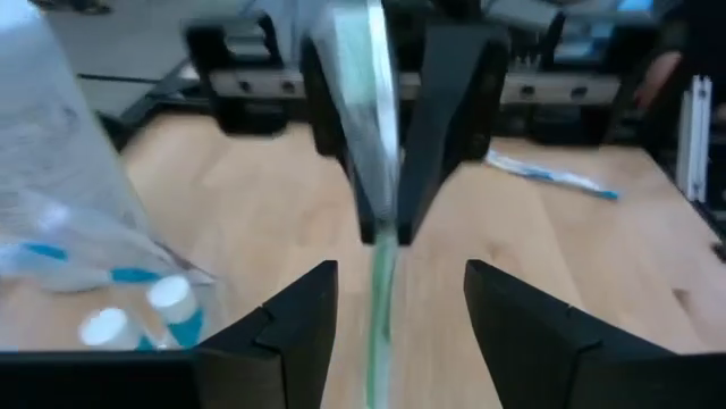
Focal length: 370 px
Query: Where does the small blue toothpaste tube at [170, 294] sit, left or right, with respect to the gripper?
Result: Left
Query: Does reaching the toothbrush at [513, 166] mean moving the hand left or right?
Result: Right
Query: How far does the arm still need to advance before the fingertips are even with the small blue toothpaste tube at [170, 294], in centimeters?
Result: About 9.2 cm
Query: From this vantage point, how far off is the toothbrush at [513, 166], in centimeters?
Result: About 47.5 cm
